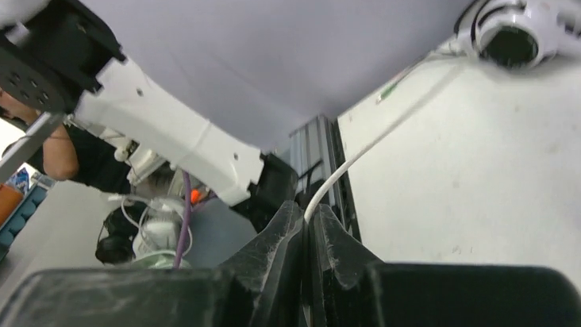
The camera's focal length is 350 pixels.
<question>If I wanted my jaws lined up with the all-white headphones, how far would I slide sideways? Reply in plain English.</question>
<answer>It's 24.2 centimeters to the right.</answer>
